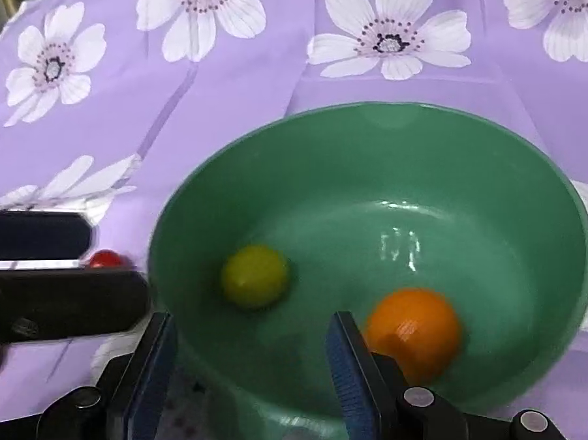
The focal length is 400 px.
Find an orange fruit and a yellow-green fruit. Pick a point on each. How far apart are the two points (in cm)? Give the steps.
Orange fruit: at (414, 325), depth ≈ 15.6 cm
Yellow-green fruit: at (255, 276), depth ≈ 21.6 cm
Gap in the image plane ≈ 6.8 cm
Depth gap = 21.6 − 15.6 = 6.0 cm
Straight-line distance = √(gap in the image plane² + depth gap²) = √(6.8² + 6.0²) = 9.1 cm
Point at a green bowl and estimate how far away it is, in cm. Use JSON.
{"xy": [387, 135], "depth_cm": 24.6}
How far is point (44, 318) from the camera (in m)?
0.081
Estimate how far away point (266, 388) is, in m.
0.182
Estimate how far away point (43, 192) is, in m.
0.410
